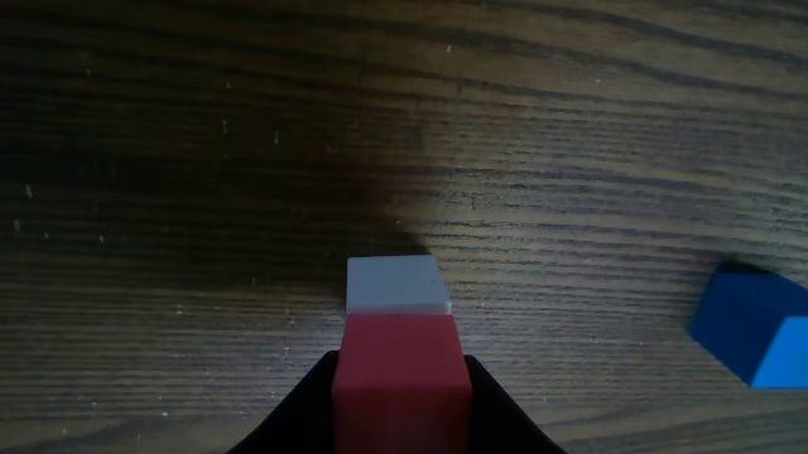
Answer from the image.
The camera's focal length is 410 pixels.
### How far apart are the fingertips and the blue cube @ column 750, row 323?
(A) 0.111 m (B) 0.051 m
(A)

